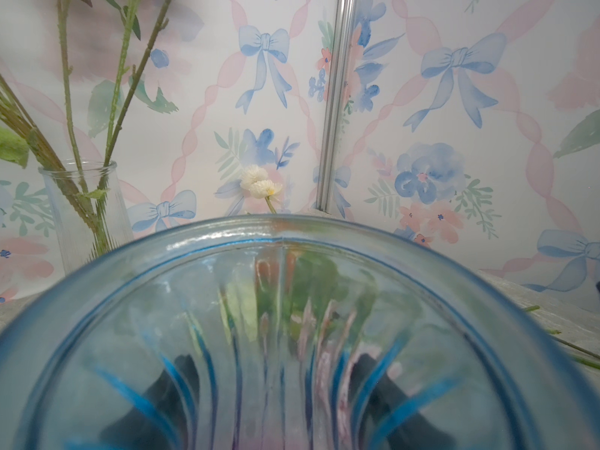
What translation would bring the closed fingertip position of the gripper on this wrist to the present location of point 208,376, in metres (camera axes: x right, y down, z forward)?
(-0.023, 0.001, 0.000)

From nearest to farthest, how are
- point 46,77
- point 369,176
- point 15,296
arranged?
point 46,77, point 15,296, point 369,176

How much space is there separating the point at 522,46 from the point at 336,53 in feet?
1.272

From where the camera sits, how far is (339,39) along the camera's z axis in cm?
70.1

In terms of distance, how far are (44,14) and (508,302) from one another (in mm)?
552

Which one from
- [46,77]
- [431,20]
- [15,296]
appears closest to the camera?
[46,77]

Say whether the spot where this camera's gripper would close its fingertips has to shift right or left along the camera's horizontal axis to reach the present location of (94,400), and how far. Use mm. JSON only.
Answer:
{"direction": "left", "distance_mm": 42}

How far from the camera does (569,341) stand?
394 mm

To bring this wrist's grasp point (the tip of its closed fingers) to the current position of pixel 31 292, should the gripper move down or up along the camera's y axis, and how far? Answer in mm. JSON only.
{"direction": "down", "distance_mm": 50}

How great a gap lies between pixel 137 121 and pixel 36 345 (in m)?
0.467

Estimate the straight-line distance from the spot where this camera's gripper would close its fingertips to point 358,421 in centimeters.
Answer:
3.3

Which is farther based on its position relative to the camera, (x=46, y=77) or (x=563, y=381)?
(x=46, y=77)

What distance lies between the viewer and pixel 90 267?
0.084 m

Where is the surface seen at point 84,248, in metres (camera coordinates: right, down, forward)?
(-0.246, 0.025, 0.259)

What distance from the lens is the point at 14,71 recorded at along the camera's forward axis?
0.298m

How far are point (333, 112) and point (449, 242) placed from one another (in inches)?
17.59

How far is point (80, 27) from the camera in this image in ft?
1.104

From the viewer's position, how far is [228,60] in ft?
1.680

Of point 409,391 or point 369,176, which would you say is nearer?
point 409,391

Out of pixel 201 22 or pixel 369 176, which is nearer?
pixel 201 22

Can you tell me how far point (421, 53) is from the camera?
0.613 meters

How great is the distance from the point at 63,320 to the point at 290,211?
716mm

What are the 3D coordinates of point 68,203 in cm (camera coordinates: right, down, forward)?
(-24.5, -2.1, 23.9)

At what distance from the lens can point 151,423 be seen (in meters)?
0.064

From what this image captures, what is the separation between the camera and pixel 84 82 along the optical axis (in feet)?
1.162

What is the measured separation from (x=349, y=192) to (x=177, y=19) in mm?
580

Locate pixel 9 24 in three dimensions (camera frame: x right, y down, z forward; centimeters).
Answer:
(-37.3, -24.2, 28.6)
